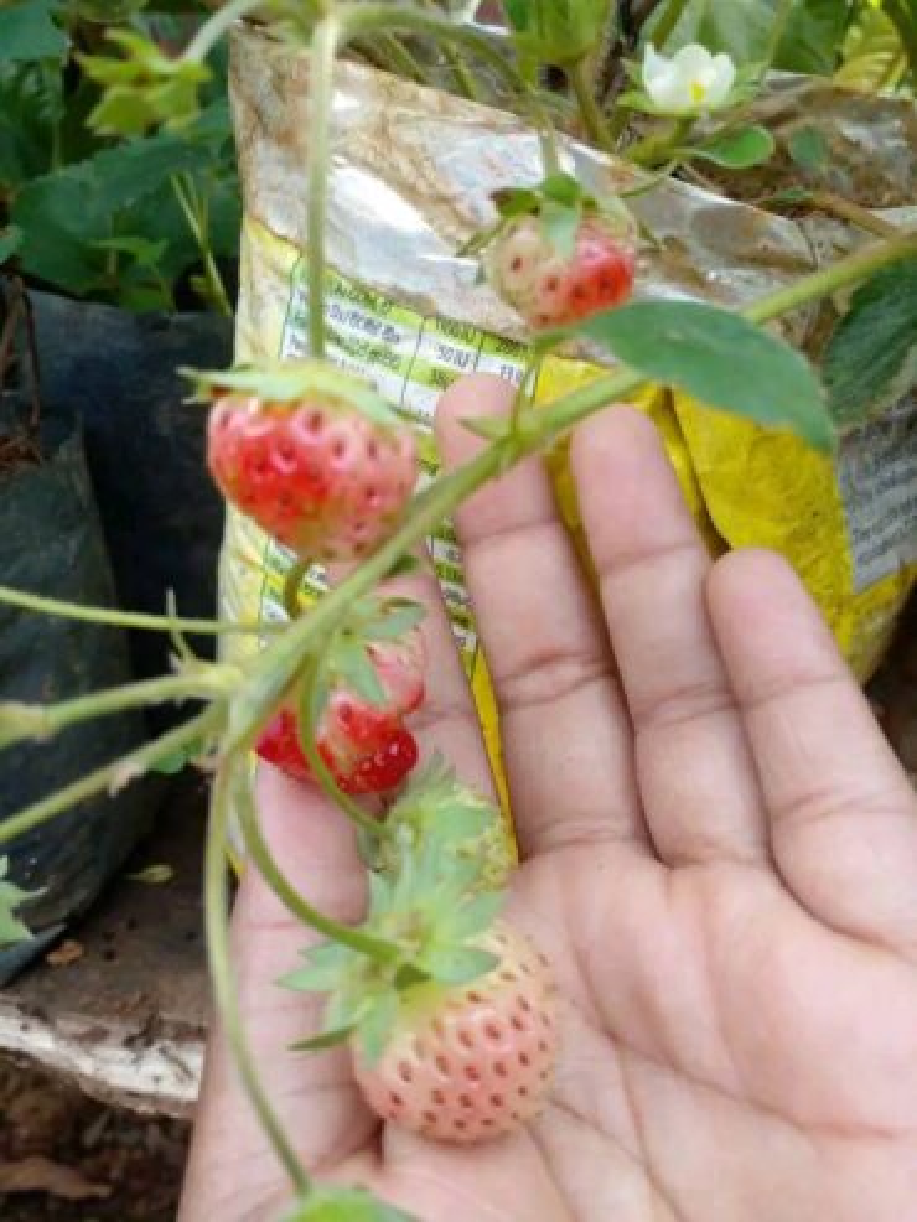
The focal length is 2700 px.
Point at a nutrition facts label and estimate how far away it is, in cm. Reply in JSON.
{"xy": [407, 387], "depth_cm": 42.0}
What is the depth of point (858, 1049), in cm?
36.9
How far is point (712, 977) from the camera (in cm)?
38.8
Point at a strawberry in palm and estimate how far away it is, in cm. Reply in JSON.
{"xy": [442, 1005], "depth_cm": 34.0}
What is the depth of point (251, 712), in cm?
30.3
